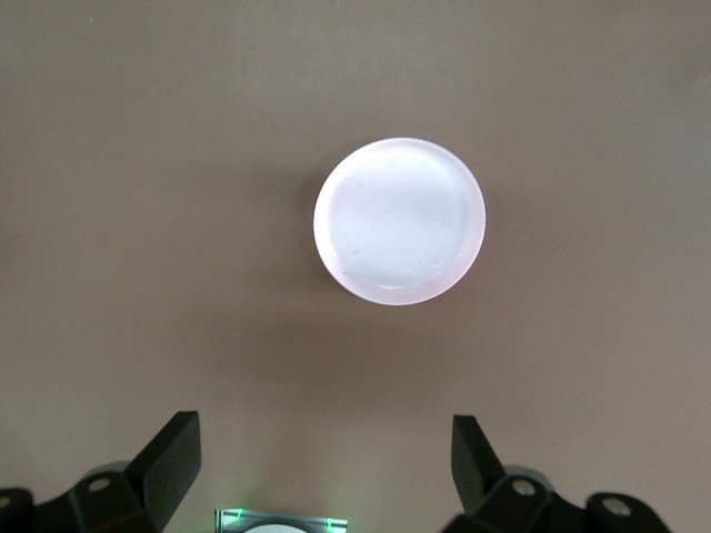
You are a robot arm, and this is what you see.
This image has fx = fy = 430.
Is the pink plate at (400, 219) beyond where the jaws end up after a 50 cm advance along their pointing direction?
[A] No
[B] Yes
A
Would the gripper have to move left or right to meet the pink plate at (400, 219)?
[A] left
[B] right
B
